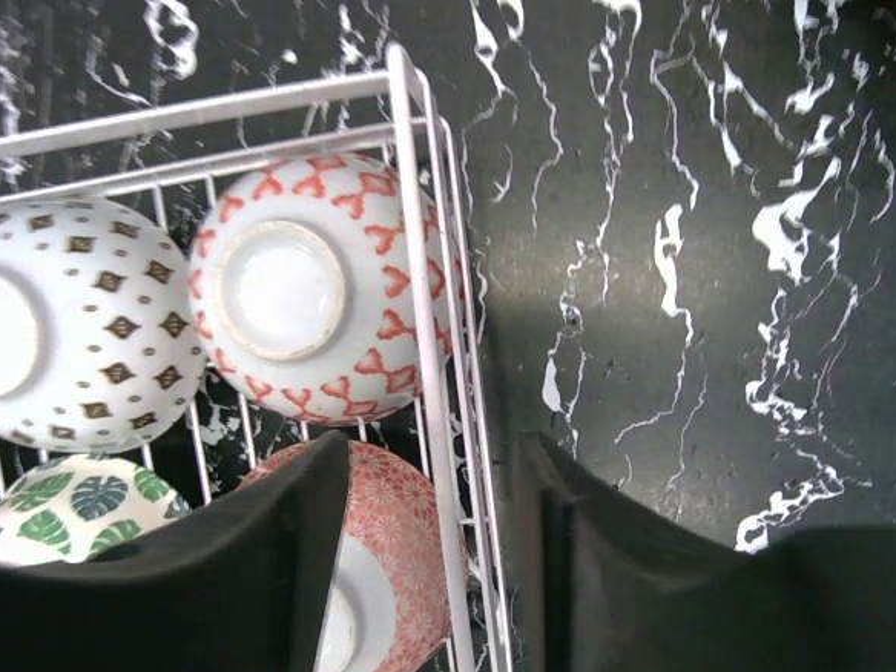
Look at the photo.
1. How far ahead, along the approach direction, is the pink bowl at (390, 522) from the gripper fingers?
Counting only the direction the gripper points, the pink bowl at (390, 522) is ahead of the jaw tips by 2.4 centimeters.
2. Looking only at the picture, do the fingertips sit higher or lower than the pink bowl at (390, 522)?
The fingertips are higher in the picture.
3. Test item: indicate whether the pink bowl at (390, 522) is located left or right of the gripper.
Horizontally, the pink bowl at (390, 522) is offset from the gripper to the left.
